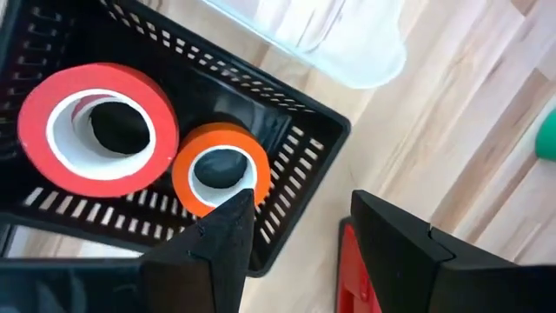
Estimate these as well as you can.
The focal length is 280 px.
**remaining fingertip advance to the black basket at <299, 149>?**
78 millimeters

